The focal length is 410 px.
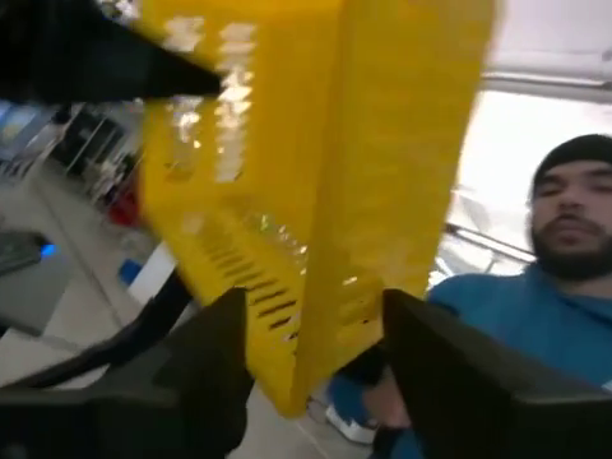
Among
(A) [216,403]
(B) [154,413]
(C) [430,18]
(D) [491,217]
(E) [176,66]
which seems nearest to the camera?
(B) [154,413]

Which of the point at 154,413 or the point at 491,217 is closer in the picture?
the point at 154,413

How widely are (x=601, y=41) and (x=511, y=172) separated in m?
1.107

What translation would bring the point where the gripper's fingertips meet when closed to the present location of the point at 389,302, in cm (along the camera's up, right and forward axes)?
(0.2, 1.8, -0.7)

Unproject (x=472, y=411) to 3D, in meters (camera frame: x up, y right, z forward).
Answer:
(-0.029, 0.027, 0.068)

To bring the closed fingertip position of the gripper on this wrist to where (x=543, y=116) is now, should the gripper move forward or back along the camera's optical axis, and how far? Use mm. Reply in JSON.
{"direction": "forward", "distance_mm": 2601}

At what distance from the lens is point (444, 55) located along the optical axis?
0.342 ft

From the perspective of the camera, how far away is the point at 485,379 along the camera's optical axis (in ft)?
0.210

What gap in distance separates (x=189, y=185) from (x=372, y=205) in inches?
5.89

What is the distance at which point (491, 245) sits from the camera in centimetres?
378.1

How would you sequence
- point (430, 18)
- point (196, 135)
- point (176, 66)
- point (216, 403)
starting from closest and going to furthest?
point (216, 403)
point (430, 18)
point (176, 66)
point (196, 135)

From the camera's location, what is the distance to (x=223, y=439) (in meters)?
0.080

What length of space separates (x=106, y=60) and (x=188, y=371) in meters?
0.130

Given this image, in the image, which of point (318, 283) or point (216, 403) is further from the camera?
point (318, 283)

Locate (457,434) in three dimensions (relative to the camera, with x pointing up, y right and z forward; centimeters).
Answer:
(-3.5, 2.6, 7.2)

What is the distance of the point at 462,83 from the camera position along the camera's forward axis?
112mm

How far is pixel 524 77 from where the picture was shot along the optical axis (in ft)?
7.564

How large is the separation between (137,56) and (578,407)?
0.545 feet

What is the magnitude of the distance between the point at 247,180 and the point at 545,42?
2.732 meters

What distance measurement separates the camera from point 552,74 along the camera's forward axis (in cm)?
217.8

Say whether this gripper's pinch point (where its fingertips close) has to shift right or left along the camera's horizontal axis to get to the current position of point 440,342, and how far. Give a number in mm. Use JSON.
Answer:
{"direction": "right", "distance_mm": 22}

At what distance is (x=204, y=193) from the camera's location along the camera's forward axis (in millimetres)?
236

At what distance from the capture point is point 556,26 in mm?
2294

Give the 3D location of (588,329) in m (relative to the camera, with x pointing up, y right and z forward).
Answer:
(-0.136, 0.380, 0.577)

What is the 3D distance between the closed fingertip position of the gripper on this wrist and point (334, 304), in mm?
6

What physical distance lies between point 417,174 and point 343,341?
0.169 feet

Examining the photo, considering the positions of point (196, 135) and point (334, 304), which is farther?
point (196, 135)
